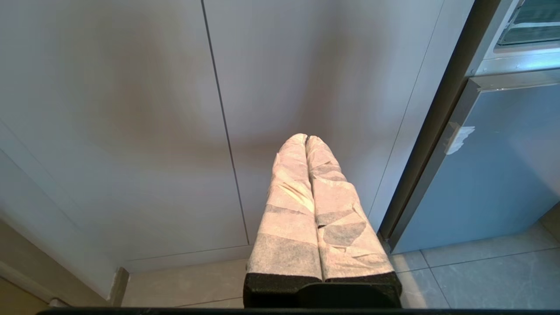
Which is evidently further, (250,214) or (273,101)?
(250,214)

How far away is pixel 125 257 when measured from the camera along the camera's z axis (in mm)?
926

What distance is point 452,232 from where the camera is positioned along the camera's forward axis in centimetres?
103.9

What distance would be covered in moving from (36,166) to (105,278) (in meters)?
0.44

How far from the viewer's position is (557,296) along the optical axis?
1.00 metres

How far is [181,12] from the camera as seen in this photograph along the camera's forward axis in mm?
458

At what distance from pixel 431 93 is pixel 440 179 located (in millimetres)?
253

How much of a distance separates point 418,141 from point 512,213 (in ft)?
1.74

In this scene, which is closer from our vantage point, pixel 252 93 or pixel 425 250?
pixel 252 93

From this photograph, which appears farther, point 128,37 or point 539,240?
point 539,240

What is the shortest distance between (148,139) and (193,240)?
443mm

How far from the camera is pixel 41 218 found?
634 millimetres

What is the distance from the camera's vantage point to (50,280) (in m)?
0.63

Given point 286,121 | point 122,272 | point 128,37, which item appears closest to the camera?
point 128,37

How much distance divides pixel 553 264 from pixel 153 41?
1.51m

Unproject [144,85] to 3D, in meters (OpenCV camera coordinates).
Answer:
(-0.254, -0.142, 0.533)

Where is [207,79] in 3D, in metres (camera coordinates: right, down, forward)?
(-0.138, -0.158, 0.548)

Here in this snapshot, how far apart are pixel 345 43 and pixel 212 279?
0.90 m

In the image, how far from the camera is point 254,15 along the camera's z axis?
481 mm

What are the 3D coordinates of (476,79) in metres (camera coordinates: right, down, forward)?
(0.434, -0.180, 0.616)

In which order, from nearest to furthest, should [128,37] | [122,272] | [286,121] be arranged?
[128,37], [286,121], [122,272]

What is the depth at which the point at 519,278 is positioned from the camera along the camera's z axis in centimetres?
104.2

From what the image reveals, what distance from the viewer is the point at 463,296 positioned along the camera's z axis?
1.01 m
